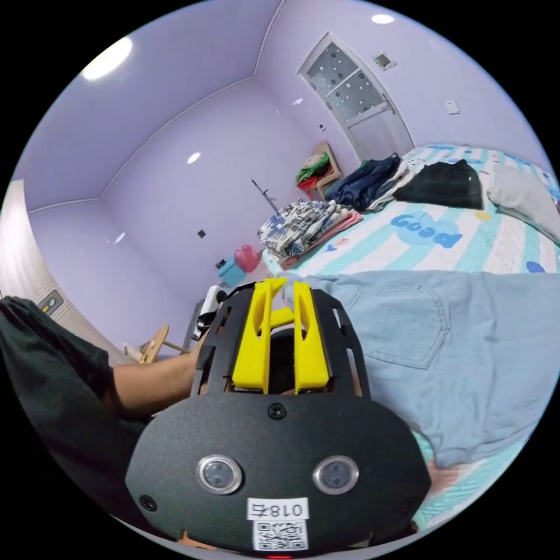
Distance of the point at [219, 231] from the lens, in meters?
Somewhere near 2.279m.
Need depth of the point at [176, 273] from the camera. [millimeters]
2398mm or so.
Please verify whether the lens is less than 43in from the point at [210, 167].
No
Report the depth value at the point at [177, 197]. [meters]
Looks like 1.919m.
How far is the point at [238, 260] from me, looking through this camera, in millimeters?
Somewhere near 2331mm.
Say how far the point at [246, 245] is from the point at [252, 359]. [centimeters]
The distance is about 246.6cm.
